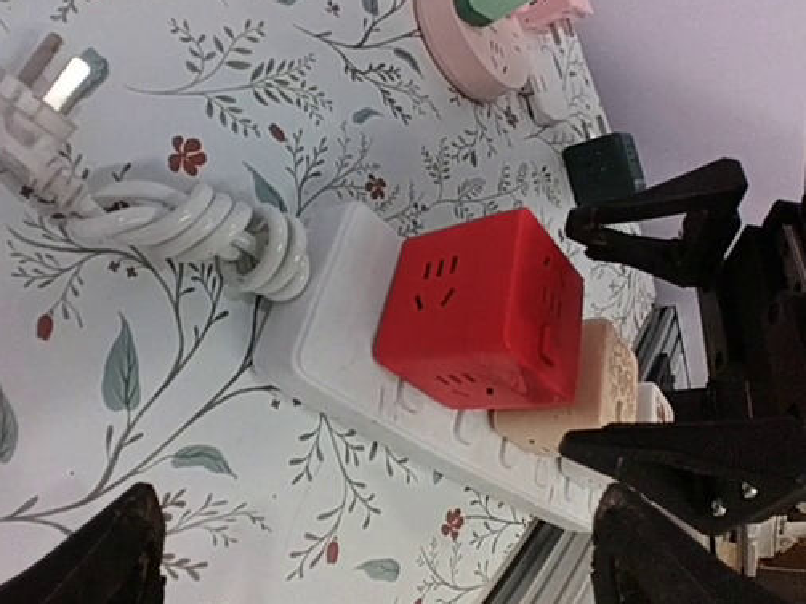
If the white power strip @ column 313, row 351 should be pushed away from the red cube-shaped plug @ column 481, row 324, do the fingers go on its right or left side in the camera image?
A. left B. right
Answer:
B. right
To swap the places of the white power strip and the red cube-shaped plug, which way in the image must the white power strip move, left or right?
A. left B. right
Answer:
B. right
